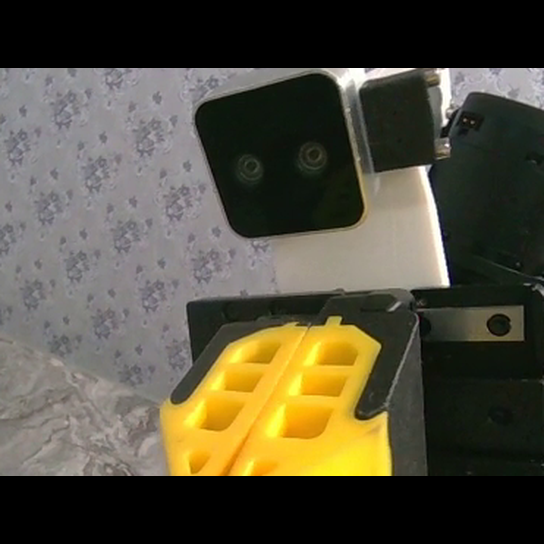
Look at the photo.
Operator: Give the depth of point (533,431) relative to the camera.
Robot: Roughly 14.9 cm.
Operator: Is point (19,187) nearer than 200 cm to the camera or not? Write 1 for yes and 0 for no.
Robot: 1
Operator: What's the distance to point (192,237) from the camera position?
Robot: Roughly 73.3 cm.
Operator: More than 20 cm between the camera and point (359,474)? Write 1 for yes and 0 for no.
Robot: 0
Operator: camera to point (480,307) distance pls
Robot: Roughly 15.6 cm.
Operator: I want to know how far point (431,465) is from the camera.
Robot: Roughly 15.7 cm.
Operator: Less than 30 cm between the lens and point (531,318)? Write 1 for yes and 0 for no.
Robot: 1
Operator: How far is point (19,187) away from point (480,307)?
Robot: Roughly 73.7 cm.
